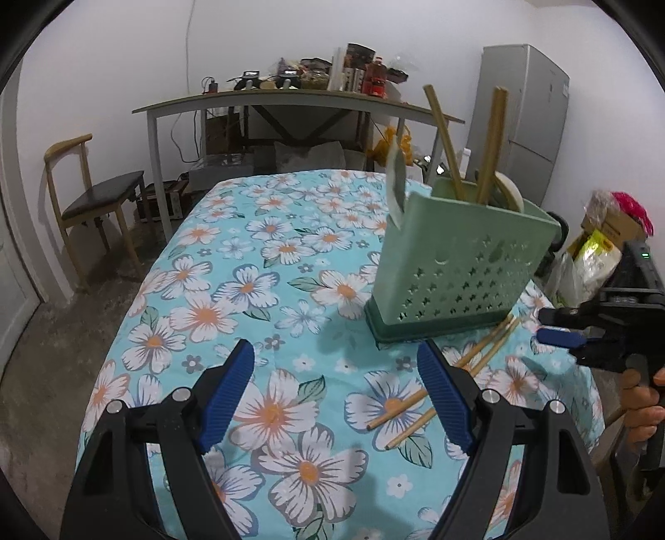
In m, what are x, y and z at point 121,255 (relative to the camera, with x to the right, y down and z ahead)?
(-1.152, -0.136, 1.042)

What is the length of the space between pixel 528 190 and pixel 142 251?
2.71 m

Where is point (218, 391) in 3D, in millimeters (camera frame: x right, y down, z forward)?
(-39, 38, 75)

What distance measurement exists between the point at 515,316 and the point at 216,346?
343 mm

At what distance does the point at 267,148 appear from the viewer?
1562mm

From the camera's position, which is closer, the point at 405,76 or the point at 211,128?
the point at 211,128

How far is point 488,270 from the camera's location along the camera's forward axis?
19.9 cm

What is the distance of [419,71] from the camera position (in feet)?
4.84

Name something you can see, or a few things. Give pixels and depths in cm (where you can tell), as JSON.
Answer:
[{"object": "wooden chair", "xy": [96, 199]}, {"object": "grey fridge", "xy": [532, 120]}, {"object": "desk", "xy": [291, 99], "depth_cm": 67.1}, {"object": "green perforated utensil holder", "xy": [453, 266], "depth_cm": 18.7}, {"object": "floral tablecloth", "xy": [258, 290], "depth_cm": 25.9}, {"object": "knife", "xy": [397, 182], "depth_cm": 16.3}]

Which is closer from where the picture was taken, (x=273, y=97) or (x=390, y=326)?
(x=390, y=326)

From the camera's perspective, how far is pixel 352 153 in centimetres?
132.8

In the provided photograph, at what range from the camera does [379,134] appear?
5.600ft

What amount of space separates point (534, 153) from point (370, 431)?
220.4cm

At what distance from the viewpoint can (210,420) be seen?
0.212 feet

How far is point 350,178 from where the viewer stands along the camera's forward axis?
0.53 m

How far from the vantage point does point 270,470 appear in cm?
12.8

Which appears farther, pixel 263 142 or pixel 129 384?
pixel 263 142

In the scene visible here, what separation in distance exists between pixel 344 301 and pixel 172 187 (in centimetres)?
156.7
